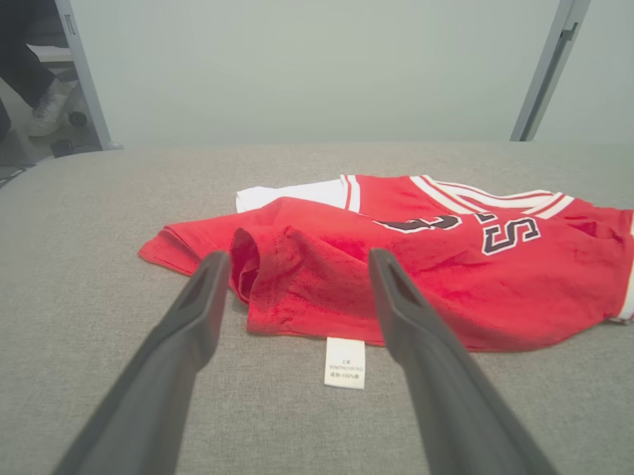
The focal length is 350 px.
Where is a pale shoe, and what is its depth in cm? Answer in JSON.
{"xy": [45, 109], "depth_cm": 153.9}
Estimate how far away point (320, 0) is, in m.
0.665
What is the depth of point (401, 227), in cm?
26.6
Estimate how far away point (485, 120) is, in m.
0.837
